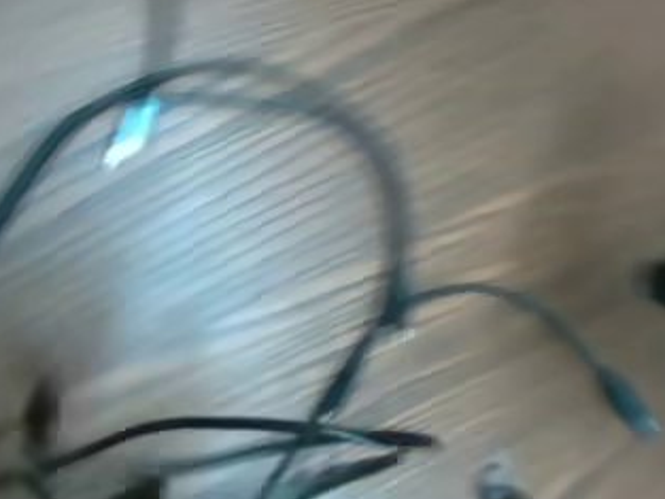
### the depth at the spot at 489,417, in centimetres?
38.8cm.

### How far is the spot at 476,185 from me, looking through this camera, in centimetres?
39.6cm.

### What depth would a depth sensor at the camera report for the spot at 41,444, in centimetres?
31.5cm.

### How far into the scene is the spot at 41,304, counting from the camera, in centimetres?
32.1cm.

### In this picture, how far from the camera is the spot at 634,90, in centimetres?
43.7cm.

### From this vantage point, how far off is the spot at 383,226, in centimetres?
37.7cm.

